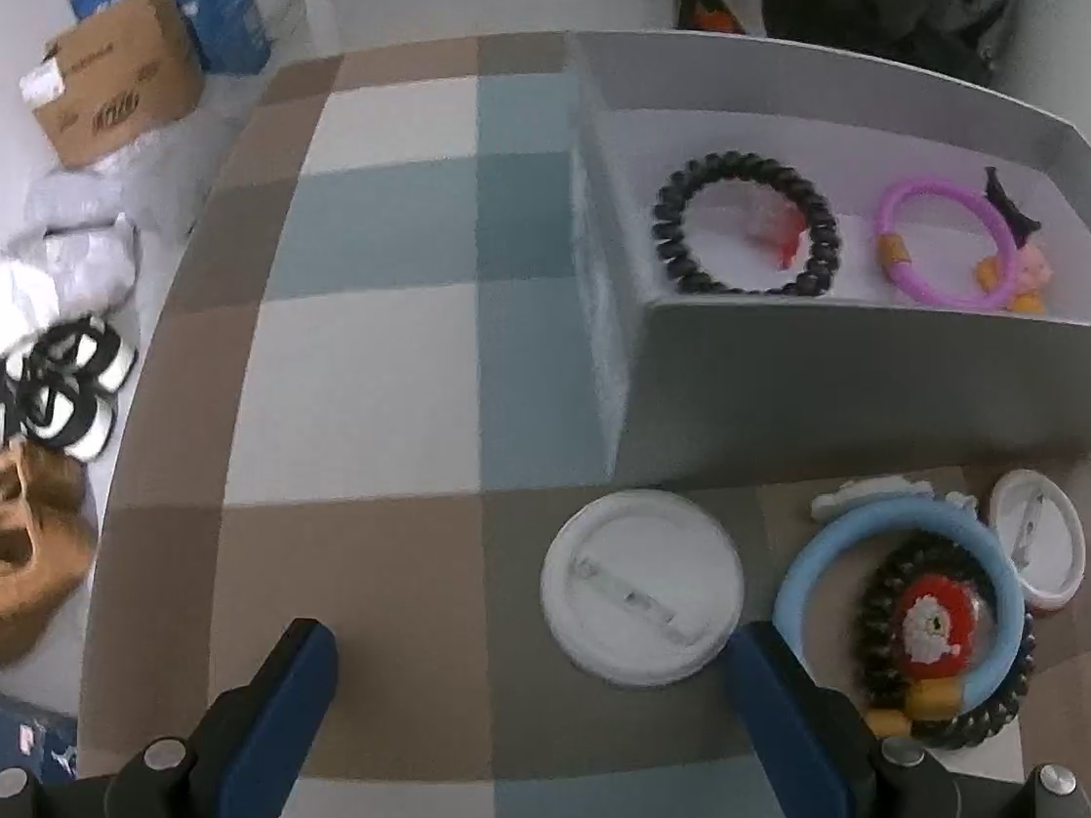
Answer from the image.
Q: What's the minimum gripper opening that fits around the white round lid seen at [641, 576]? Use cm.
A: 4.3 cm
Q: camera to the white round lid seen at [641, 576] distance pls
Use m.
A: 0.124 m
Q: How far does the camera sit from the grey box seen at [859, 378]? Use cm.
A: 9.6 cm
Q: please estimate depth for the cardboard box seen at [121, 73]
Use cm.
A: 61.1 cm
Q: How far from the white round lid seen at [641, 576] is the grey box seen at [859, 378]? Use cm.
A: 6.0 cm
